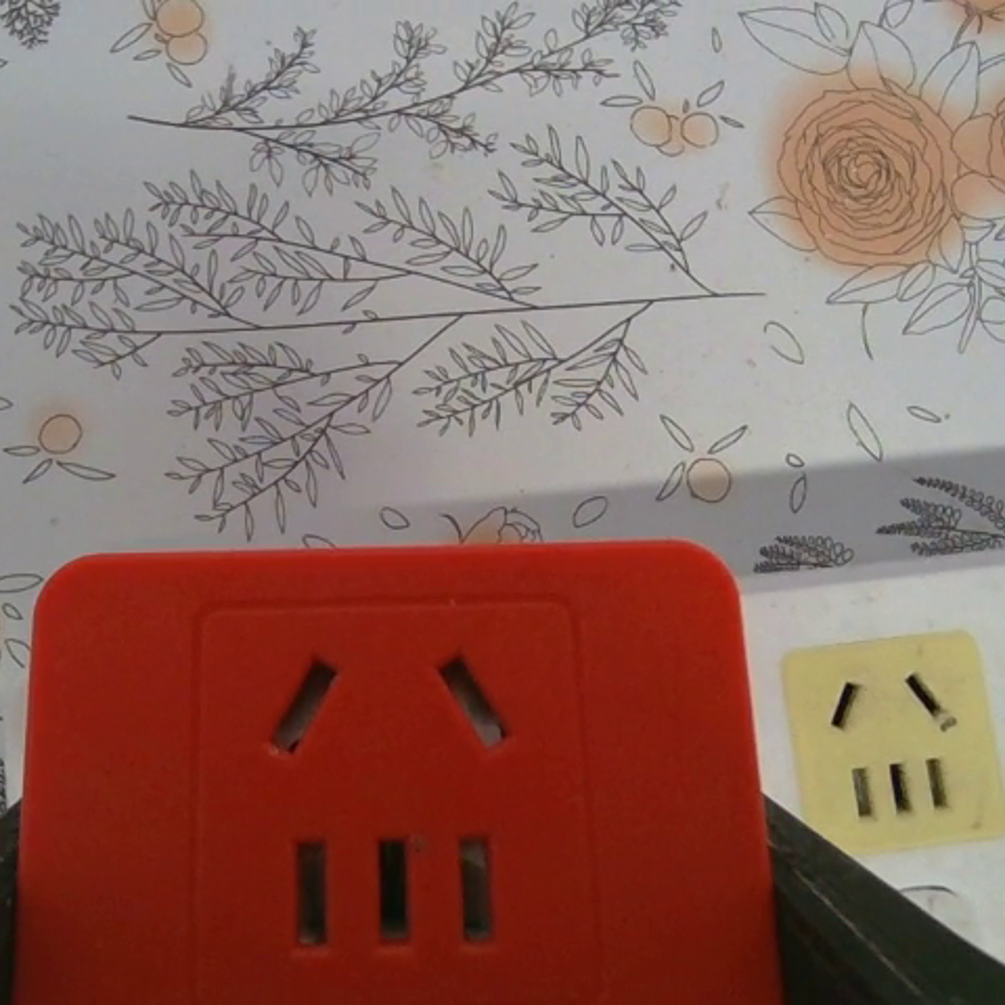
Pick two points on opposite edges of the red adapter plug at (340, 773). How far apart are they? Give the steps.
Actual size ≈ 5.7 cm
Edge pixels: (26, 773), (756, 773)
Apparent size = 756 - 26 = 730 px
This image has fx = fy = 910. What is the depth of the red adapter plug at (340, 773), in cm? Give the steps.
Distance from the camera = focal length × actual size / apparent size = 910 × 5.7 / 730 = 7.1 cm
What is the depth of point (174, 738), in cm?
7.1
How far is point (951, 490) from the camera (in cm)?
18.5
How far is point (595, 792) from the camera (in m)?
0.070
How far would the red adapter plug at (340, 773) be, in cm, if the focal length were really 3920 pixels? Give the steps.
Distance from the camera = focal length × actual size / apparent size = 3920 × 5.7 / 730 = 30.6 cm
